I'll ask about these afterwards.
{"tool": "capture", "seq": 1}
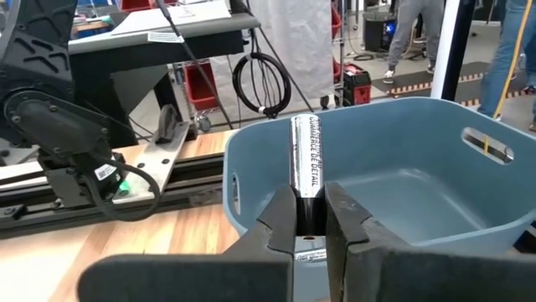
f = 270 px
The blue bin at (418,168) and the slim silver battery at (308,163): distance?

21.3 cm

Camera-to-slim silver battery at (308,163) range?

10.7 cm

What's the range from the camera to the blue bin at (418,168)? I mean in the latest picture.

27.3 cm

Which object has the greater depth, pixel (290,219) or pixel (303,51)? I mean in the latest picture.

Pixel (303,51)

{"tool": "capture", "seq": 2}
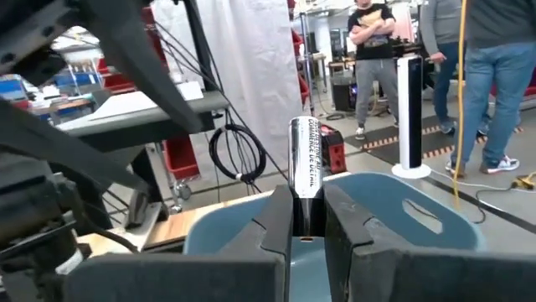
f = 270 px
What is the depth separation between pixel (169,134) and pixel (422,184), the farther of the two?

140.6 cm

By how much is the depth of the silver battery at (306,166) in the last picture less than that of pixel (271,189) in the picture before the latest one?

16.8 cm

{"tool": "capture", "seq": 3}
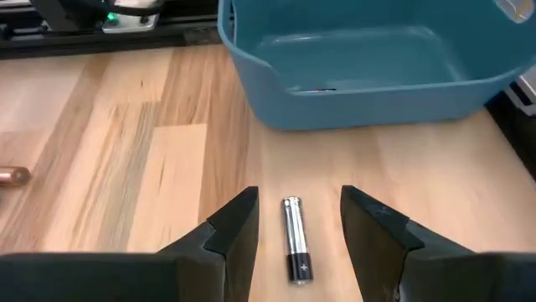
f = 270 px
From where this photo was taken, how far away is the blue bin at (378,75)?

24.0 cm

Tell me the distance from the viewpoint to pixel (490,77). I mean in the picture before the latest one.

180.3 cm

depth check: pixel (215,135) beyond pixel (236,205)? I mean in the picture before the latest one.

Yes

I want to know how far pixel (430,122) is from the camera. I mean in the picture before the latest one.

335.2 cm

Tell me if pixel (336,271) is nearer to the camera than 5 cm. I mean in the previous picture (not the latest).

No

